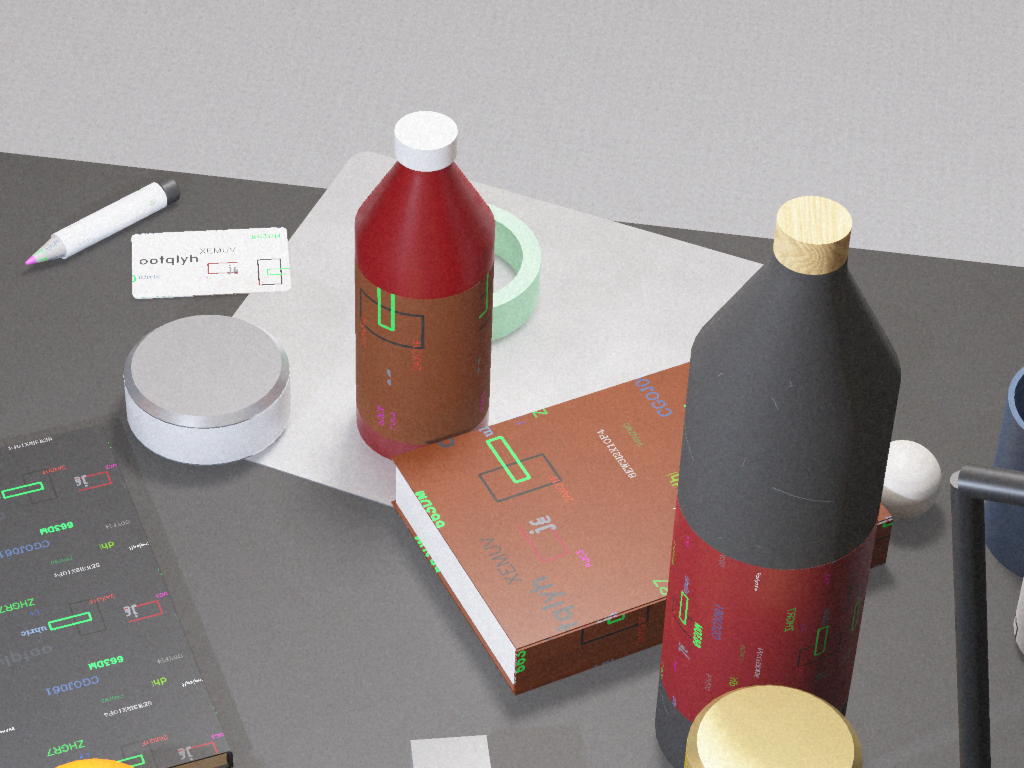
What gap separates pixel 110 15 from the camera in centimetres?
303.0

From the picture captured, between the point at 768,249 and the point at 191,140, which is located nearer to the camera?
the point at 768,249

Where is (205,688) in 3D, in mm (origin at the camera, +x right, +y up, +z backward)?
(-144, -143, -1354)

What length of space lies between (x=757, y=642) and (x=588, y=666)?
0.481 feet

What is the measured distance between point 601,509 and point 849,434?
26.3 centimetres

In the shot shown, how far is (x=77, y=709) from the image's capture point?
134.2 cm

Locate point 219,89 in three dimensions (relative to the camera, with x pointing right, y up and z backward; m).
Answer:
(-0.298, 0.300, -2.943)

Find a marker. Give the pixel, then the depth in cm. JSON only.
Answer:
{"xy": [108, 220], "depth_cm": 159.9}

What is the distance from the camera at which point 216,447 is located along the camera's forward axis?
146.5cm

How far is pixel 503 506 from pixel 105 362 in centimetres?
25.2

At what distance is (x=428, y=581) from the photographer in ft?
4.675

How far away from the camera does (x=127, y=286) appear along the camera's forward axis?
1579mm

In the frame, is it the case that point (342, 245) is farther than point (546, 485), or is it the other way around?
point (342, 245)

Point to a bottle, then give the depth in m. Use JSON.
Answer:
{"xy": [778, 480], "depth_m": 1.189}

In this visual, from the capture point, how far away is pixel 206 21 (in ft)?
9.932

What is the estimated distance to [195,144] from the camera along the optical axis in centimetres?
287.6

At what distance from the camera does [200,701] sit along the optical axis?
1.348 m

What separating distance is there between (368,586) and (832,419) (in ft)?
1.088

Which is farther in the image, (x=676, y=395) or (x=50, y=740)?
(x=676, y=395)
